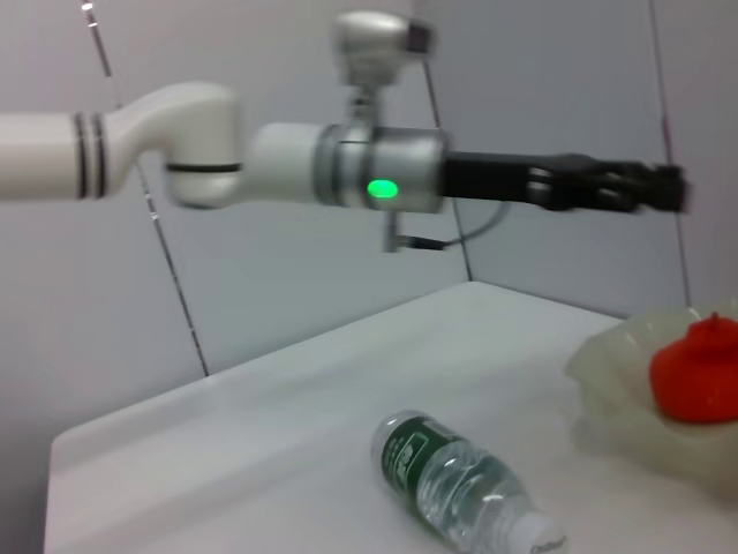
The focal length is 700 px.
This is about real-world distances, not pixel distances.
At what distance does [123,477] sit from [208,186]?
13.49 inches

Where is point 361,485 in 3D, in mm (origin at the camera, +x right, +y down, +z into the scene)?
(-12, 168, 568)

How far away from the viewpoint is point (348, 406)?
0.720m

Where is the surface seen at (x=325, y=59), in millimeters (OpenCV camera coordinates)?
(-67, -290, 927)

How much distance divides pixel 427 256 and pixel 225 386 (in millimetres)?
346

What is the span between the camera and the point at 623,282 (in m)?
0.743

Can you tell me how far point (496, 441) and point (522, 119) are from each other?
0.402m

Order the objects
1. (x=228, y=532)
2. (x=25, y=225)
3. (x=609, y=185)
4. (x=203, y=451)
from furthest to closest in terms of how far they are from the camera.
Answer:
(x=25, y=225), (x=203, y=451), (x=228, y=532), (x=609, y=185)

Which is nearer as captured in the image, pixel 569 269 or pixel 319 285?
pixel 569 269

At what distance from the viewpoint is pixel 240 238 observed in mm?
928

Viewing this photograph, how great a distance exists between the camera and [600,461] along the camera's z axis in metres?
0.518

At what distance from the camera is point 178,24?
2.815ft

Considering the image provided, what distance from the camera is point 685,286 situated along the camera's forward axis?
0.667m

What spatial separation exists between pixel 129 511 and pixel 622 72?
598 mm

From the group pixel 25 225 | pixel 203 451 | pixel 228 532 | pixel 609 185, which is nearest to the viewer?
pixel 609 185

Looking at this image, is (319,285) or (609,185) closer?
(609,185)

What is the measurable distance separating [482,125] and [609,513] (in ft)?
1.829

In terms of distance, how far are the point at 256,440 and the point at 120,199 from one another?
369 mm

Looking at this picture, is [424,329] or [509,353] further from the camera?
[424,329]

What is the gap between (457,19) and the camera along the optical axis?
0.877 m

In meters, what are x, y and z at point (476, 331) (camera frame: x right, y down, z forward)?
(0.120, 0.064, 0.834)

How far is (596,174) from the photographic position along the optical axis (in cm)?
45.7

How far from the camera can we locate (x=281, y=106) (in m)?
0.917
